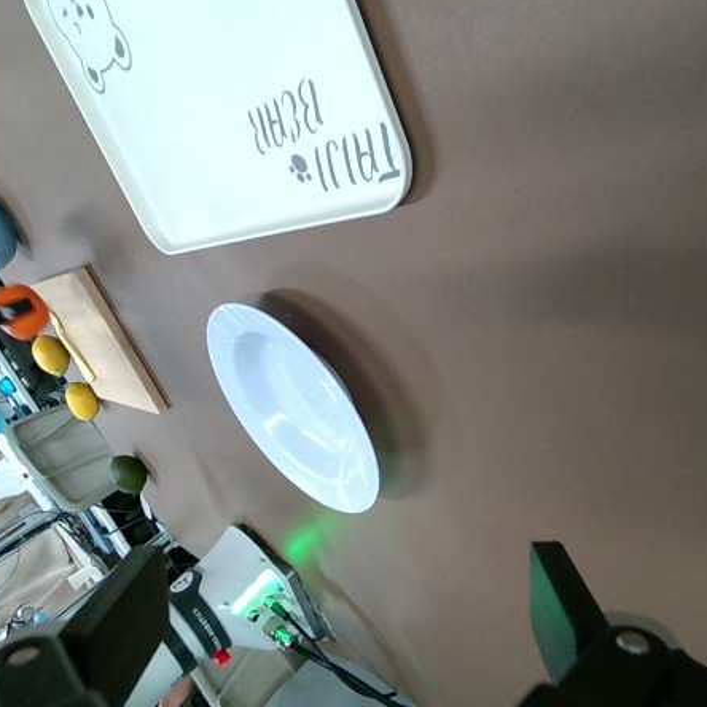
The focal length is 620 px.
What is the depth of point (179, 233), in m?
0.580
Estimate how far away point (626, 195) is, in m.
0.266
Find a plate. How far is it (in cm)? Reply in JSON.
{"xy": [285, 395], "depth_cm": 59.8}
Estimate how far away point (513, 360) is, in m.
0.366
